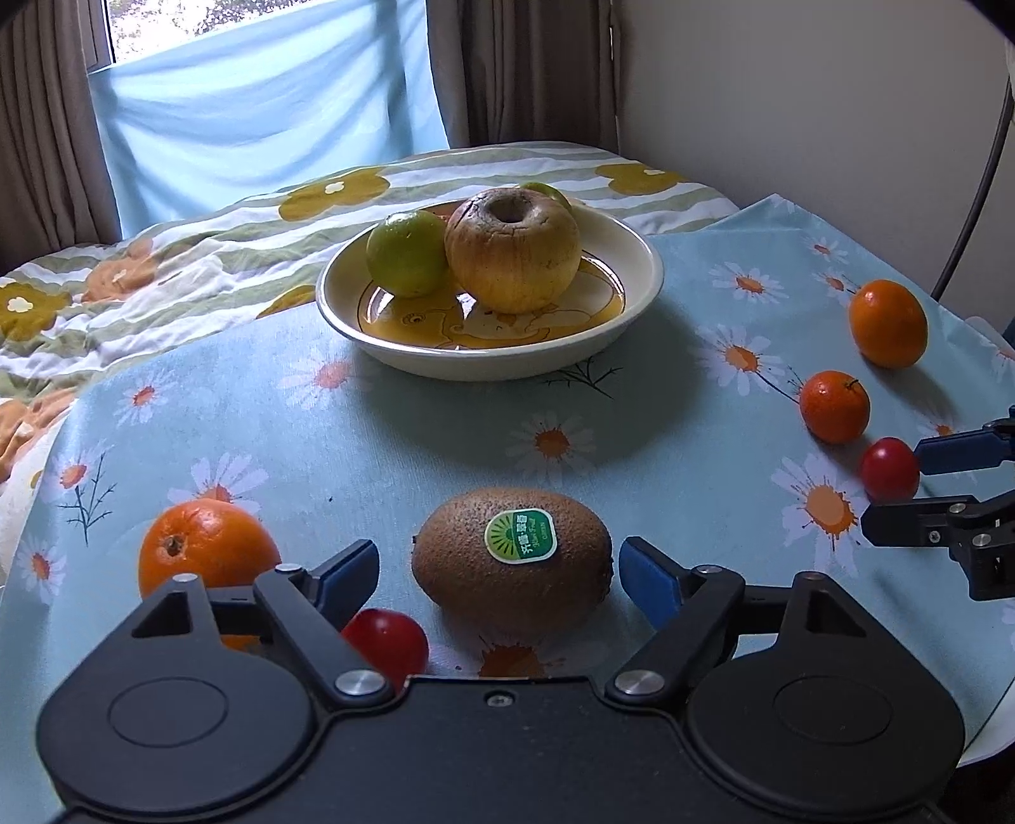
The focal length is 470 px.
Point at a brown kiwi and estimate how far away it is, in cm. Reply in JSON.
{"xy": [544, 596], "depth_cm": 12.4}
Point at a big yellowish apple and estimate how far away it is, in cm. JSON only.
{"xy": [512, 244], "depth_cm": 21.1}
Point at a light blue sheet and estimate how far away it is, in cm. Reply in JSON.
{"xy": [315, 90], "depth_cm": 106.0}
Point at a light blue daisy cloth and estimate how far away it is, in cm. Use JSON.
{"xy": [678, 433], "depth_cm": 20.4}
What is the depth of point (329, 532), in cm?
17.9
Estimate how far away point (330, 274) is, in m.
0.254
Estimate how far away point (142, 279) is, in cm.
78.2
